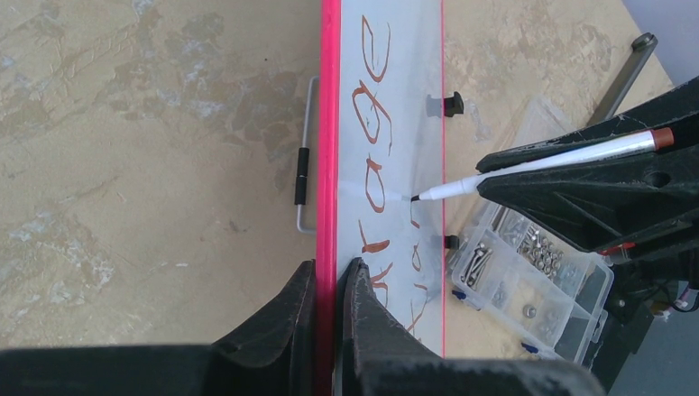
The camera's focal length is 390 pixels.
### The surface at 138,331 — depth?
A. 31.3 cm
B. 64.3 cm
A

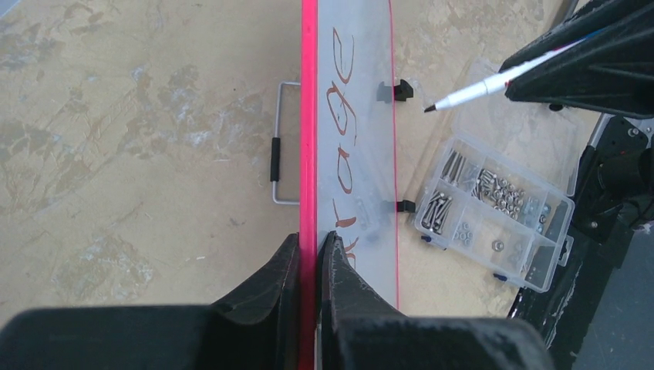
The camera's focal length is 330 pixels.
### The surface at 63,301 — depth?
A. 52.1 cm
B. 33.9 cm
B

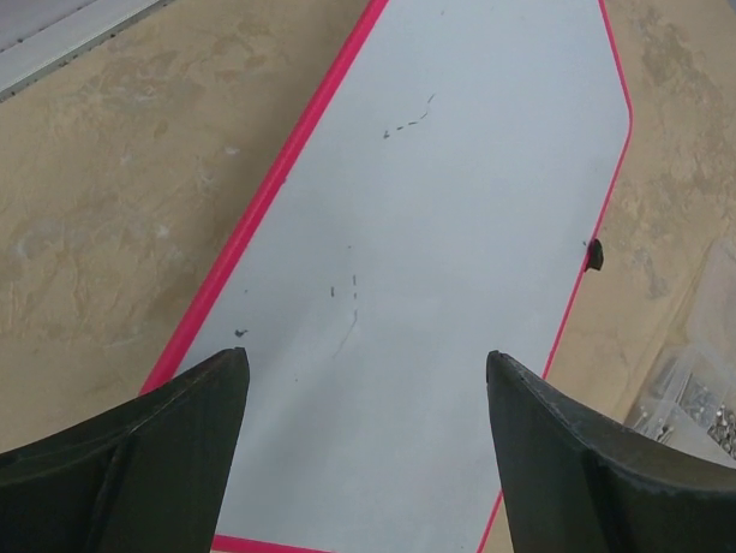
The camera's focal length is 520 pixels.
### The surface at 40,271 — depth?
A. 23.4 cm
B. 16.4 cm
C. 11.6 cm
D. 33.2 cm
D

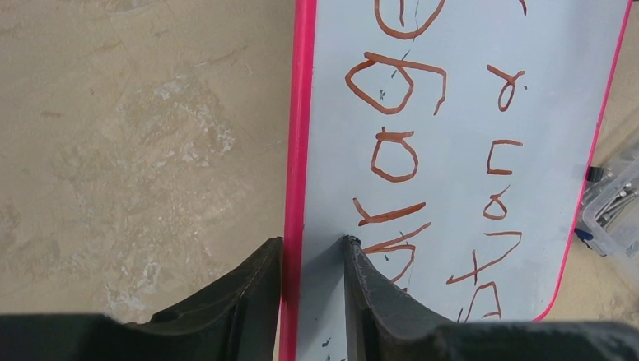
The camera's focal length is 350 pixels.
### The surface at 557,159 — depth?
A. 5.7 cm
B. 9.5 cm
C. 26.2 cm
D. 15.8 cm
C

